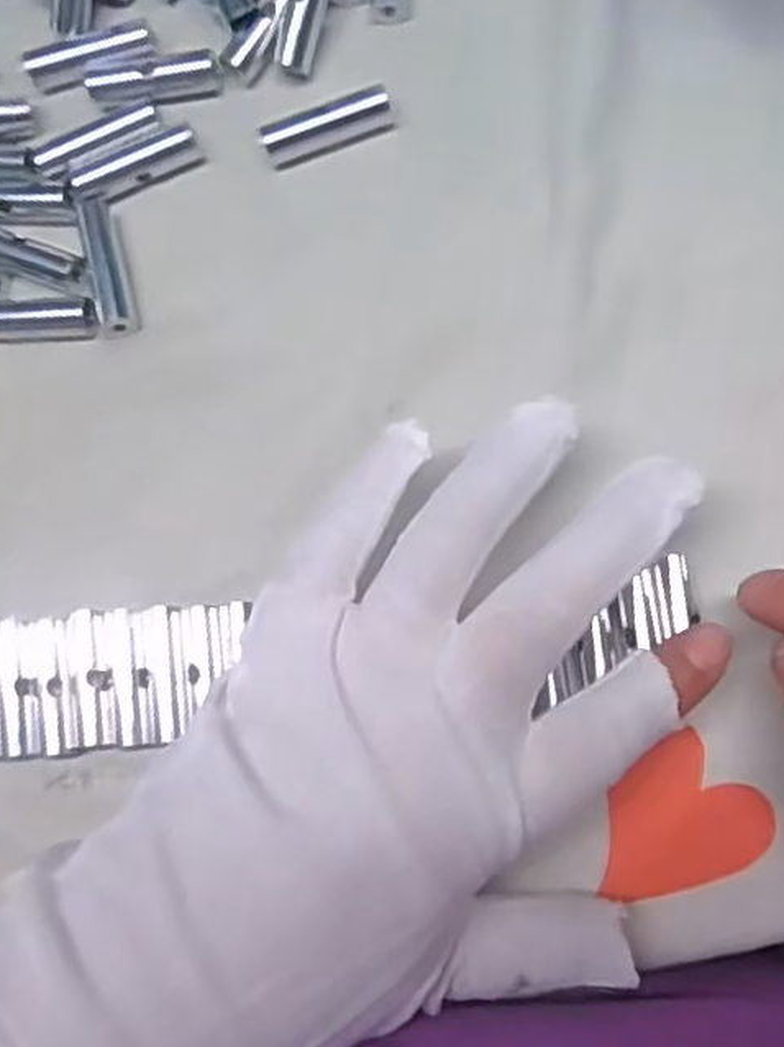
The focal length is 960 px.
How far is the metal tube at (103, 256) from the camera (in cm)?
25.3
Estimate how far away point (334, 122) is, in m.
0.249
